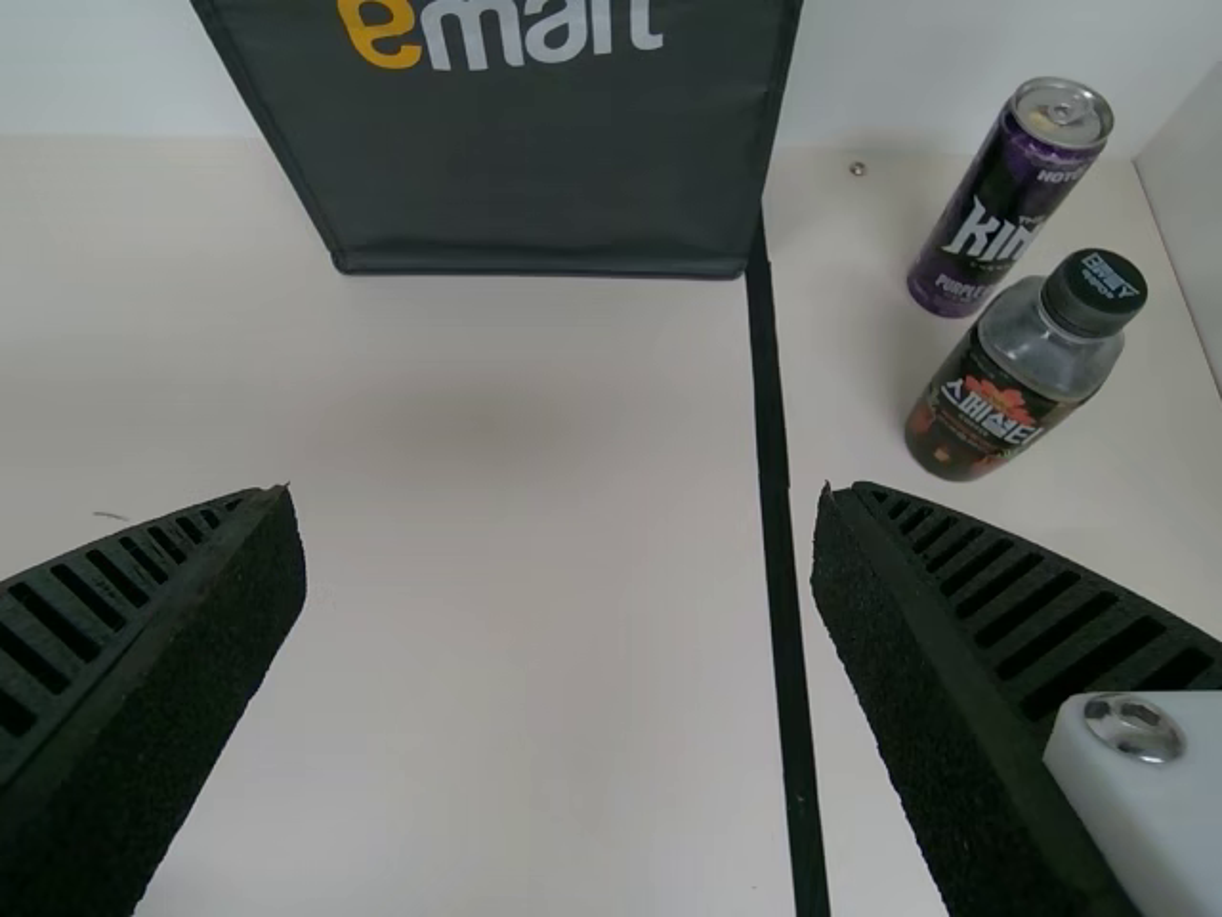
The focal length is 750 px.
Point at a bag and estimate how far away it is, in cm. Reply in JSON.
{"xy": [447, 134], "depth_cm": 40.9}
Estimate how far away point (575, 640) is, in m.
0.43
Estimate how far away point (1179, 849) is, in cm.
5.3
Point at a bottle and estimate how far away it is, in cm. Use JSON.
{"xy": [1045, 342], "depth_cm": 35.6}
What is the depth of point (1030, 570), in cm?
8.7
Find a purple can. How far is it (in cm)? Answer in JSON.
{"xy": [1051, 132], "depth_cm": 39.6}
